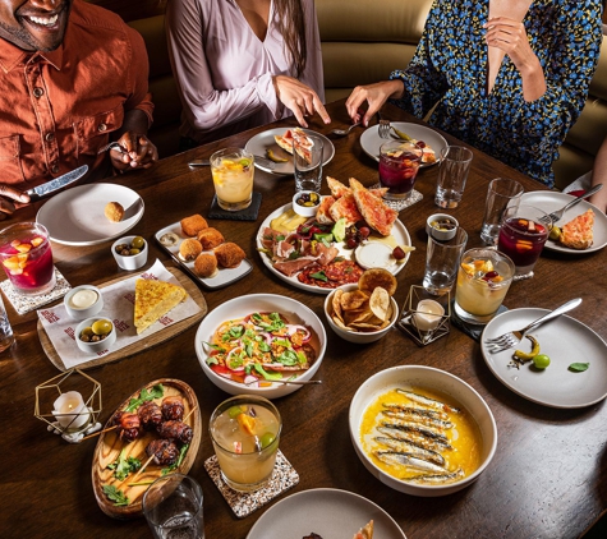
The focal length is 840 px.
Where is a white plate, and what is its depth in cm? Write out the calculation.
Pixel: (343, 252)
Edge pixels: (260, 254), (410, 253)
Apparent span = √((410 − 260)² + (254 − 253)²) = 150 px
Actual span ≈ 27.4 cm
Depth = focal length × actual span ÷ apparent span = 840 × 27.4 ÷ 150 = 153.4 cm
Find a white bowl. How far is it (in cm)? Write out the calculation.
Pixel: (430, 383)
Edge pixels: (357, 392), (495, 450)
Apparent span = √((495 − 357)² + (450 − 392)²) = 150 px
Actual span ≈ 21.5 cm
Depth = focal length × actual span ÷ apparent span = 840 × 21.5 ÷ 150 = 120.4 cm
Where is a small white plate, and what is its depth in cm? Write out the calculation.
Pixel: (90, 213)
Edge pixels: (37, 221), (142, 204)
Apparent span = √((142 − 37)² + (221 − 204)²) = 106 px
Actual span ≈ 19.7 cm
Depth = focal length × actual span ÷ apparent span = 840 × 19.7 ÷ 106 = 156.1 cm
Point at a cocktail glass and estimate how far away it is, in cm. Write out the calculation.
Pixel: (245, 441)
Edge pixels: (245, 395), (245, 491)
Apparent span = 491 − 395 = 96 px
Actual span ≈ 12.6 cm
Depth = focal length × actual span ÷ apparent span = 840 × 12.6 ÷ 96 = 110.2 cm
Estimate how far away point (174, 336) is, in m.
1.310
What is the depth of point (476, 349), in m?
1.299
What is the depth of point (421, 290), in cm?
140.9
